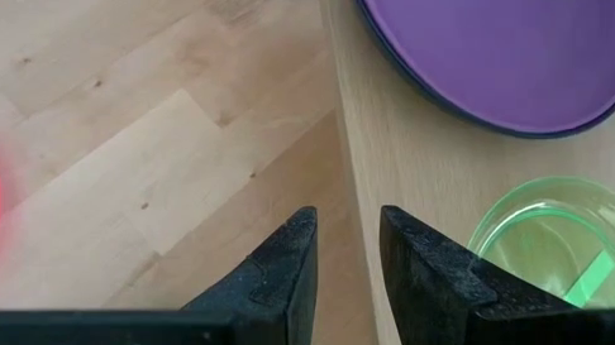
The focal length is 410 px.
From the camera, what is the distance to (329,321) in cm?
33.8

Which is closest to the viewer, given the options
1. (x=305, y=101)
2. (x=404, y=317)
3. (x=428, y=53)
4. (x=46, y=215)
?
(x=404, y=317)

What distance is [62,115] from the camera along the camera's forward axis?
30.8 centimetres

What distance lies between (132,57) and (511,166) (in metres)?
0.290

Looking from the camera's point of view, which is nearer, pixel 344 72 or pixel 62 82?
pixel 344 72

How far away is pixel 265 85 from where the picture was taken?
13.99 inches

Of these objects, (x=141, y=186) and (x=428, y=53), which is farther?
(x=141, y=186)

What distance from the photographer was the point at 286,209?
1.126ft

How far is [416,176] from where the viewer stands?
216 millimetres

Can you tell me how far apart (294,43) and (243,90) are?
67mm

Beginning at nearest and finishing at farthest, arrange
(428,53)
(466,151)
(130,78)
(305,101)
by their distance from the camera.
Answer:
(428,53) → (466,151) → (130,78) → (305,101)

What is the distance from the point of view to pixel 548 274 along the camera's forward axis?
231 millimetres

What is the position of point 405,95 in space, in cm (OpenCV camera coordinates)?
(5.3, -4.2, 22.0)

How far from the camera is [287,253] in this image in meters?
0.077

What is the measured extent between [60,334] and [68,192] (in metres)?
0.306

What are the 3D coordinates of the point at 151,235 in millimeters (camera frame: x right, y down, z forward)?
(-117, 47, 312)

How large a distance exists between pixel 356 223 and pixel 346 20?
0.108 meters

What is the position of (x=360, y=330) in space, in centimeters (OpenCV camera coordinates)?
(4.4, 13.1, 34.4)

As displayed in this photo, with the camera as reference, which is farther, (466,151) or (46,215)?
(46,215)

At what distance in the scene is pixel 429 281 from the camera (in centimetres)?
7.3

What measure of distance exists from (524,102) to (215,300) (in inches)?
8.41

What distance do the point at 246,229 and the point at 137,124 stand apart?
4.67 inches

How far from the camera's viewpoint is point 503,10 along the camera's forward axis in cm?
23.2
